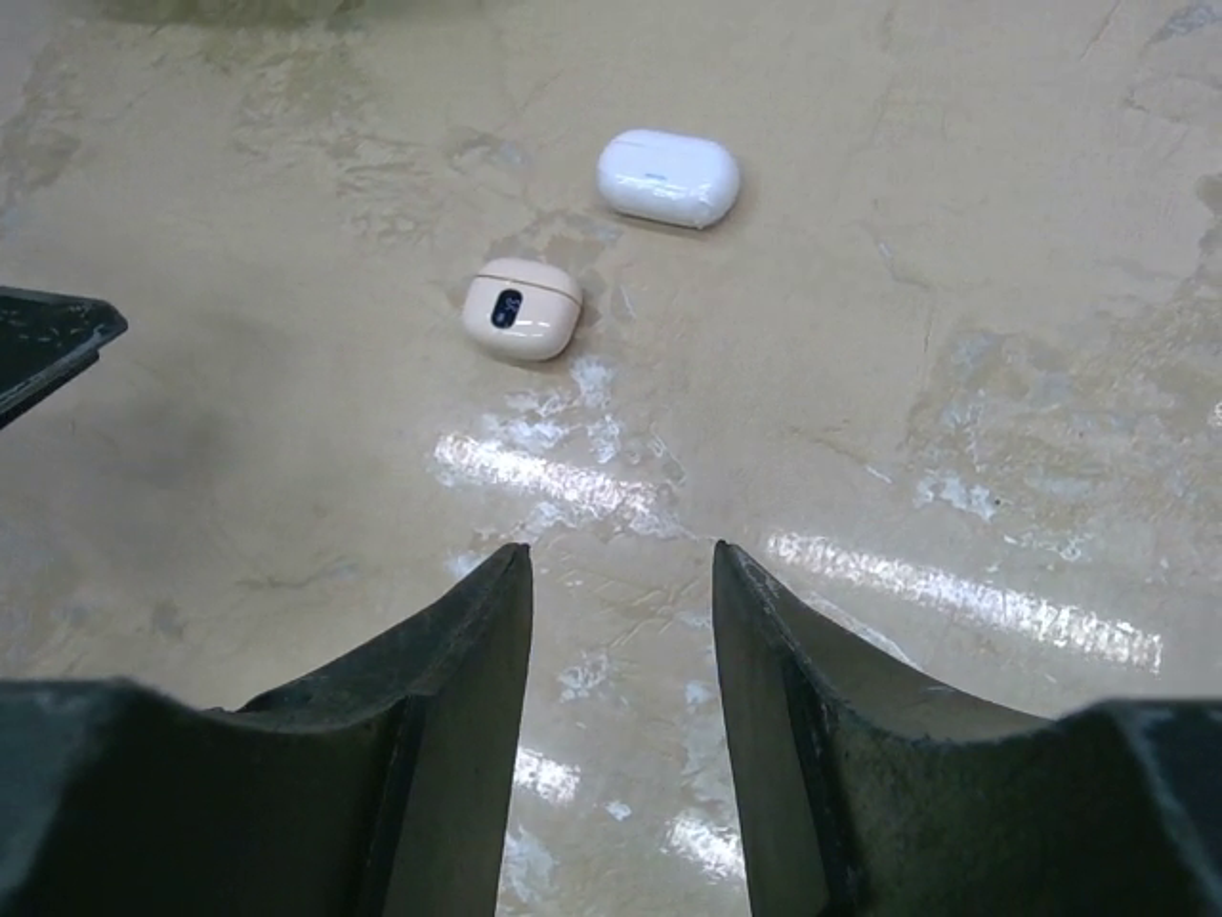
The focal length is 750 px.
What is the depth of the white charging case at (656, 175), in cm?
34.6
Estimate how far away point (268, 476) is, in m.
0.369
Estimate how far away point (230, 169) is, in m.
0.433
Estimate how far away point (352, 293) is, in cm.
38.6
